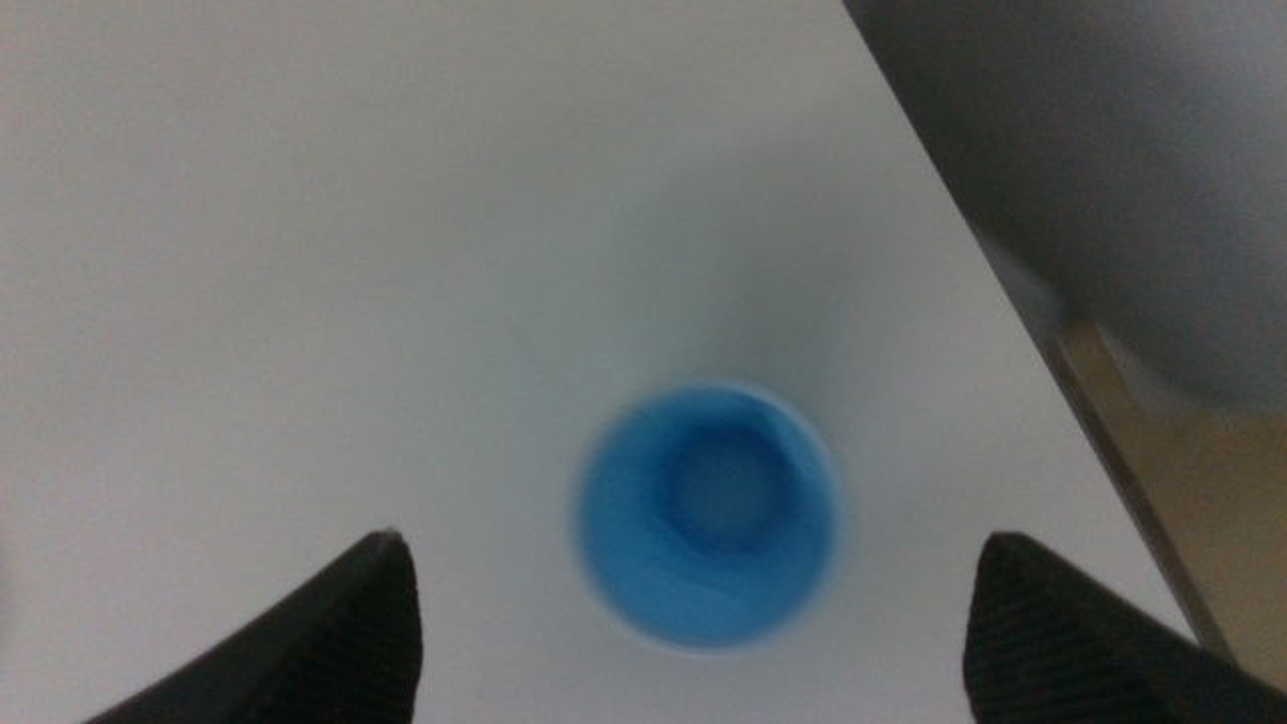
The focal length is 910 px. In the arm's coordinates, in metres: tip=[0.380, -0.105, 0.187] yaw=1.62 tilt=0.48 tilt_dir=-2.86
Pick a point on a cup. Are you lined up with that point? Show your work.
Cup: at (708, 513)
Going straight down, the gripper lands at: (729, 530)
Error right in the image ≈ -0.007 m
Error up in the image ≈ 0.005 m
Image right, in the arm's axes = (cos(yaw), sin(yaw)) = (cos(1.62), sin(1.62)) = (-0.049, 0.999)
Image up, in the arm's axes = (-sin(yaw), cos(yaw)) = (-0.999, -0.049)
Move = error right · image right + error up · image up = -0.007 · (-0.049, 0.999) + 0.005 · (-0.999, -0.049) = (-0.005, -0.007) m
Goal = tip + move = (0.380, -0.105) + (-0.005, -0.007) = (0.375, -0.112) m
Distance to move = √((-0.005)² + (-0.007)²) = 0.009 m
Lined up (within 0.02 m)? 0.009 < 0.02, so yes
